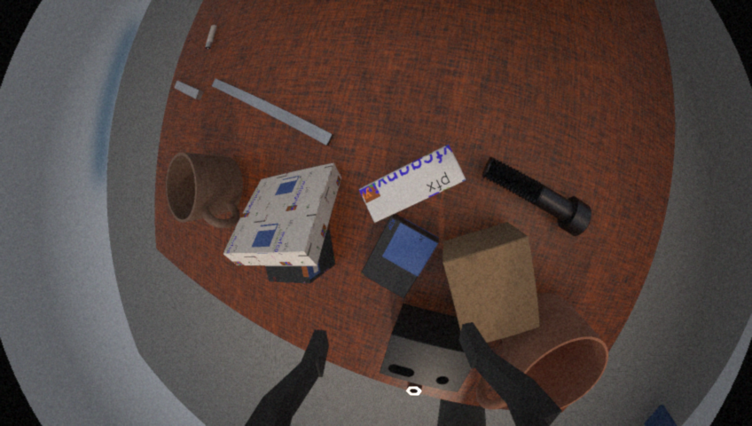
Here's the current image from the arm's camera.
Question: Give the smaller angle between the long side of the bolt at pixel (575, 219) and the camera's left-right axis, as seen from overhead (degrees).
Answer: 24

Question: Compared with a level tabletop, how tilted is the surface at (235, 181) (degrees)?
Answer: 87

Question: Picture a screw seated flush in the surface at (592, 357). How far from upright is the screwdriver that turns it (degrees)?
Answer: 89

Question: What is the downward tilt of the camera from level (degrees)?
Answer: 73

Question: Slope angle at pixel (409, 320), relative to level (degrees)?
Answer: 90

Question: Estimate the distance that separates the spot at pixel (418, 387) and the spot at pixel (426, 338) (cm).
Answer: 12

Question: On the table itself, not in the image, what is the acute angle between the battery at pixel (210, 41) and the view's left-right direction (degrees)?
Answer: 87

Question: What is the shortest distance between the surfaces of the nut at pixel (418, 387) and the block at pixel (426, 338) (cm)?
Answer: 6

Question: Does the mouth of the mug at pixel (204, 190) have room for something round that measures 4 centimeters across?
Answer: yes

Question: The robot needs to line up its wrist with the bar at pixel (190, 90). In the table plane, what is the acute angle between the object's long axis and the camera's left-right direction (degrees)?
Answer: 28

